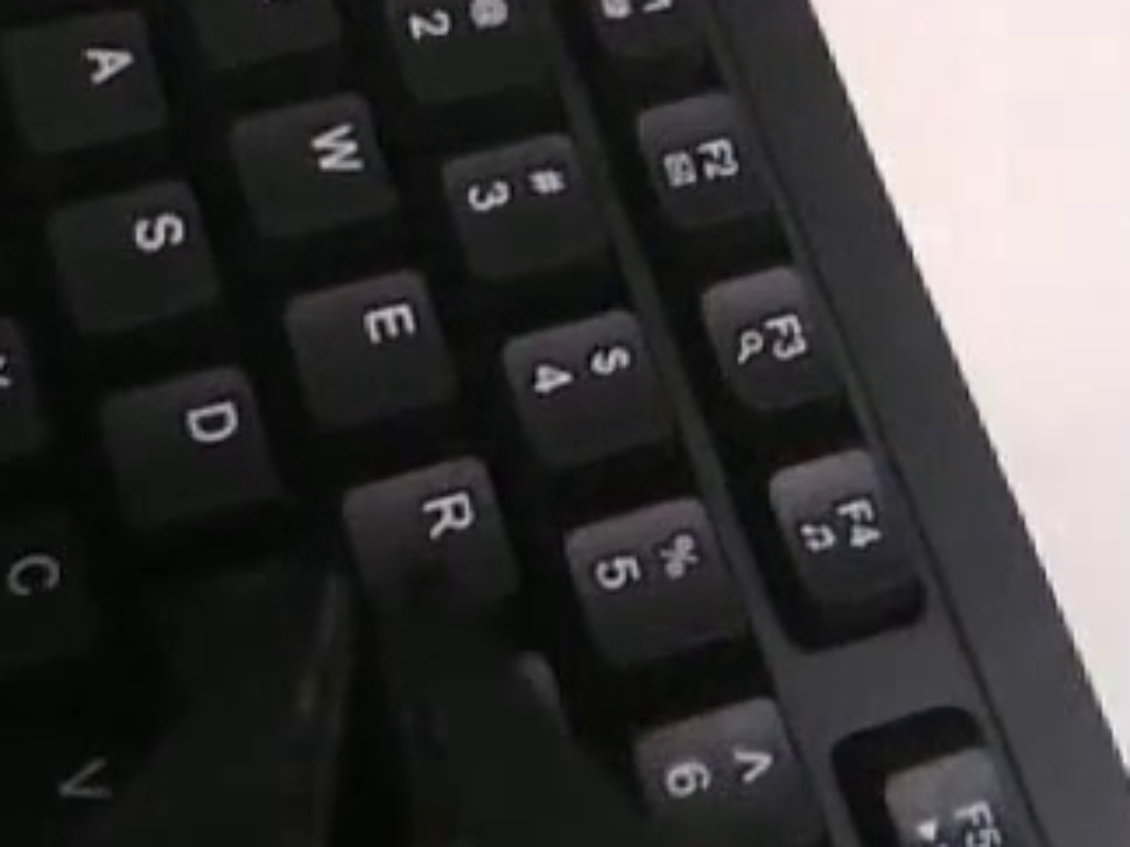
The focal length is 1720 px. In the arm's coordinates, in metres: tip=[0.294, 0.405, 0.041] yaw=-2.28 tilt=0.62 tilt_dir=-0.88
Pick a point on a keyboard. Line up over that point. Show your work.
Keyboard: at (5, 162)
Where the gripper would land: (296, 778)
Error right in the picture: about -0.029 m
Error up in the picture: about 0.055 m
Picture right, in the arm's axes = (cos(yaw), sin(yaw)) = (cos(-2.28), sin(-2.28)) = (-0.651, -0.759)
Picture up, in the arm's axes = (-sin(yaw), cos(yaw)) = (0.759, -0.651)
Move = error right * picture right + error up * picture up = -0.029 * (-0.651, -0.759) + 0.055 * (0.759, -0.651) = (0.061, -0.014) m
Target = tip + move = (0.294, 0.405) + (0.061, -0.014) = (0.355, 0.391) m
Distance to move = sqrt(0.061^2 + (-0.014)^2) = 0.063 m
Lined up before the move (within 0.02 m)? 0.063 >= 0.02, so no
